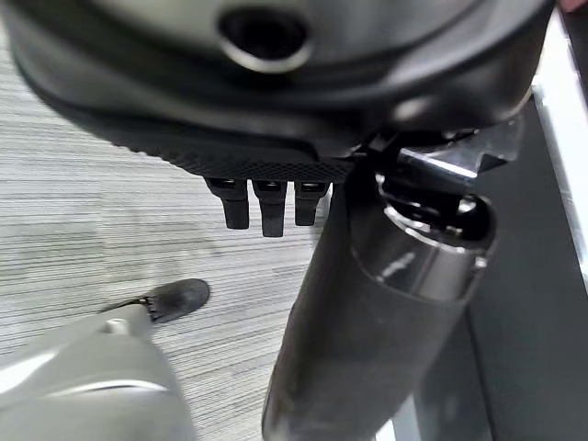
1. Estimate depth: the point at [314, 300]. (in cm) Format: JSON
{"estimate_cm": 10.5}
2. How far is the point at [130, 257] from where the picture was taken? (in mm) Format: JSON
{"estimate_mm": 561}
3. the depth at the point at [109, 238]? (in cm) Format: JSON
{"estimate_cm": 55.2}
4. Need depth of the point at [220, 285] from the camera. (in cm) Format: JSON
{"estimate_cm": 62.8}
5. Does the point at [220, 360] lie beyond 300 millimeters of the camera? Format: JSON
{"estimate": true}
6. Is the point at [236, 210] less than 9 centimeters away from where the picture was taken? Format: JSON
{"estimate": false}
